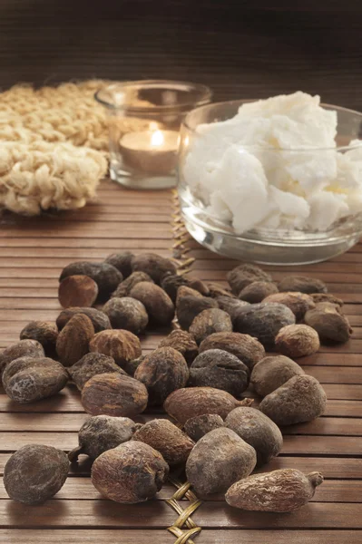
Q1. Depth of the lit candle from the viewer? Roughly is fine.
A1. 85 centimetres

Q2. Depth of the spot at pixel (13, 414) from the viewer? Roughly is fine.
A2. 60 centimetres

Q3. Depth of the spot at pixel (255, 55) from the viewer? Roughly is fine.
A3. 102 centimetres

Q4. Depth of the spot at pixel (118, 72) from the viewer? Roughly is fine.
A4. 107 centimetres

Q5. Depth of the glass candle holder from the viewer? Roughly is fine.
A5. 87 centimetres

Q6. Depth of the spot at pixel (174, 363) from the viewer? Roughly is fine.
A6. 60 centimetres

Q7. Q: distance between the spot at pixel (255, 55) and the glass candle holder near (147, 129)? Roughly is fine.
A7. 19 centimetres

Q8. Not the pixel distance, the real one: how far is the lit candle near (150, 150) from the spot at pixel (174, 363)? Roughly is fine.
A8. 28 centimetres

